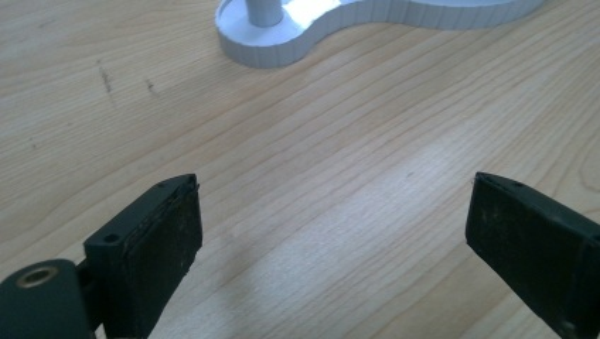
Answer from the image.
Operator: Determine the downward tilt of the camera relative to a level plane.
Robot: 62 degrees
